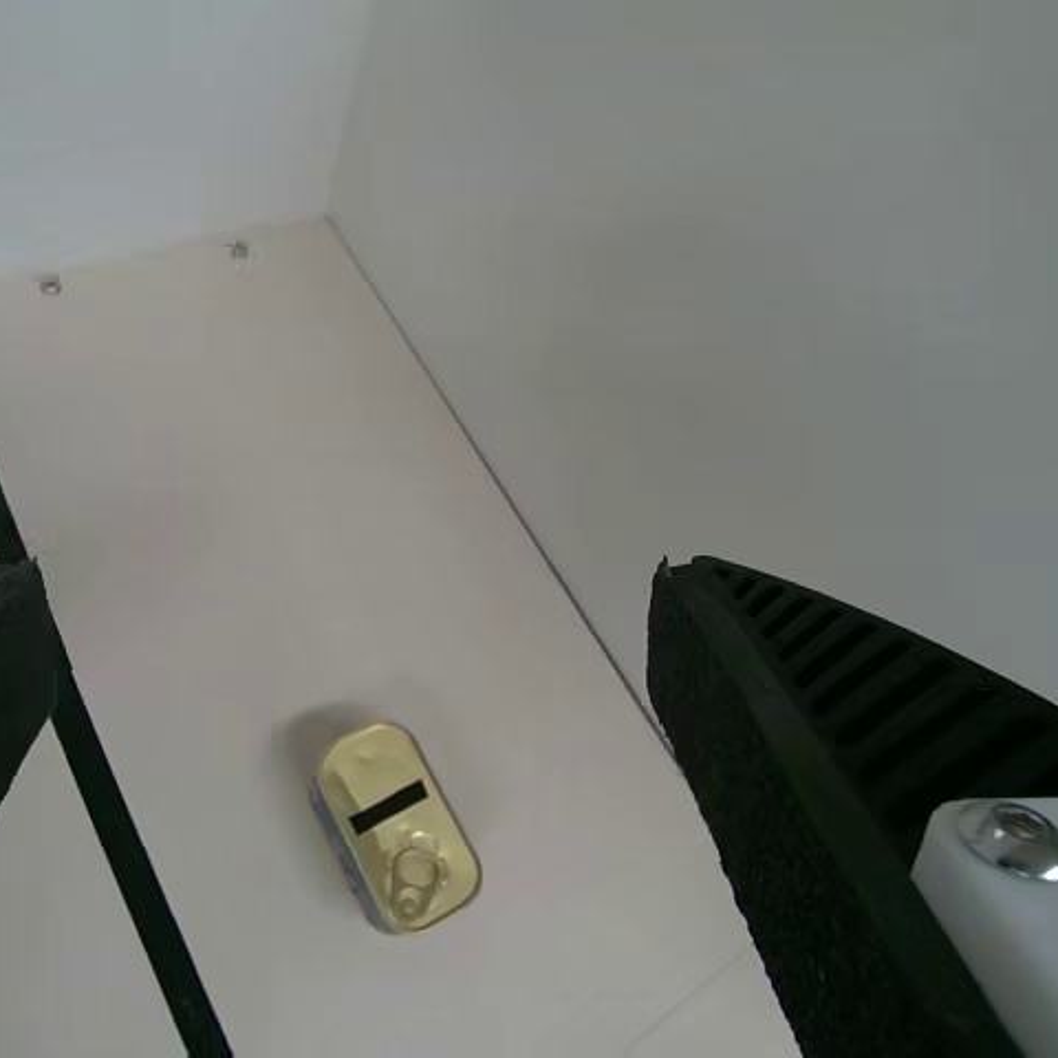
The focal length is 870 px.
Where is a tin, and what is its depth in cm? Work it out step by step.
Location: (395, 827)
Opposite edges: (346, 734), (439, 921)
Size in the image = sqrt((439 - 346)^2 + (921 - 734)^2) = 209 px
Real size ≈ 10.1 cm
Distance from the camera = focal length * real size / size in the image = 870 * 10.1 / 209 = 42.0 cm
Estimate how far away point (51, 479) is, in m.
0.531
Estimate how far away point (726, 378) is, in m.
0.426
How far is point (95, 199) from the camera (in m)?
0.587
